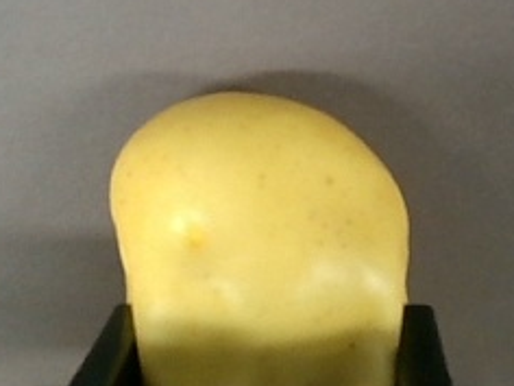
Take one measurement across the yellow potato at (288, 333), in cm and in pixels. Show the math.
Physical span: about 4.4 cm
Edges: (139, 347), (401, 323)
Span in pixels = sqrt((401 - 139)^2 + (347 - 323)^2) = 263 px
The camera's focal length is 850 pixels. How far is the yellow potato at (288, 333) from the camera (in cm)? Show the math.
Depth = focal length * physical span / span in pixels = 850 * 4.4 / 263 = 14.2 cm
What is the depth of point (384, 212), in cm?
14.3
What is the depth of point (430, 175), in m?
0.16
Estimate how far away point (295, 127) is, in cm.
14.2
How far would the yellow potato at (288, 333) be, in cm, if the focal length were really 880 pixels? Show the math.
Depth = focal length * physical span / span in pixels = 880 * 4.4 / 263 = 14.7 cm
